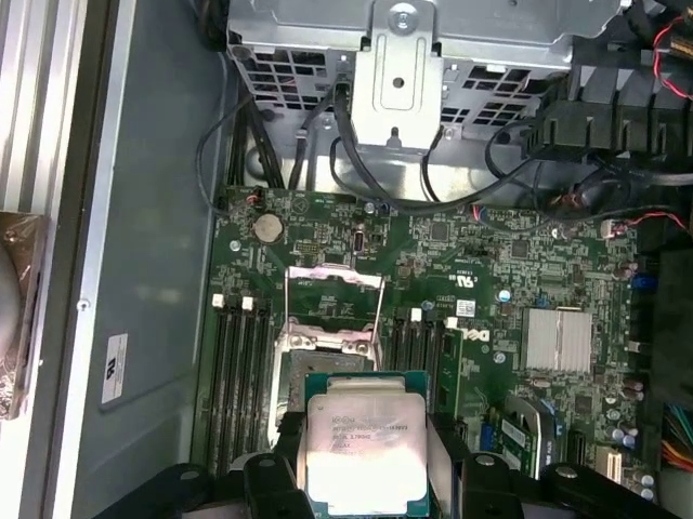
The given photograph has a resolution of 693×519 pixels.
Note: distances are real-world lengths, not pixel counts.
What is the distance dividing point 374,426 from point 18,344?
0.311 metres

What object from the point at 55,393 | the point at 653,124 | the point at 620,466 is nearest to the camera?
the point at 55,393

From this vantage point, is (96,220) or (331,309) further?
(331,309)

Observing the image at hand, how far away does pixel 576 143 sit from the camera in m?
0.236

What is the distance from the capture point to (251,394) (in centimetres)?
30.1

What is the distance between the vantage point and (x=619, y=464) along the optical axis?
11.20 inches

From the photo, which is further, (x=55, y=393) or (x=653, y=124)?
(x=653, y=124)

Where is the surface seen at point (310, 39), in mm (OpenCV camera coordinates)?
(-19, -125, 238)

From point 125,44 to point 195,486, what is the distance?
6.36 inches

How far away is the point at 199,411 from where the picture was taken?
0.302m

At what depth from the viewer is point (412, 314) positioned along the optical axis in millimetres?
293

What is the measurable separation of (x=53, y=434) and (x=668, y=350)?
0.332 meters

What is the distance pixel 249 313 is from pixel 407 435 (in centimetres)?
17.8

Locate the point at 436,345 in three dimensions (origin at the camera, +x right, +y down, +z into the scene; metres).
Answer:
(0.064, 0.056, 0.298)

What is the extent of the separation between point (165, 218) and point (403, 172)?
0.176m

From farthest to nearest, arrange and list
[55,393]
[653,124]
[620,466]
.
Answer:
1. [620,466]
2. [653,124]
3. [55,393]

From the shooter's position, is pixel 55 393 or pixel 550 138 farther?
pixel 550 138

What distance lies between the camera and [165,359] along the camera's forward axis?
0.252 m

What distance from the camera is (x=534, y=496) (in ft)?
0.342

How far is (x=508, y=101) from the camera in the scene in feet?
0.916

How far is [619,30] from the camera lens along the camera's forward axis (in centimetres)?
22.9

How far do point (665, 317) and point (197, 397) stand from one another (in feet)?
1.038

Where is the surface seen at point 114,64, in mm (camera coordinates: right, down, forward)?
(-90, -78, 166)
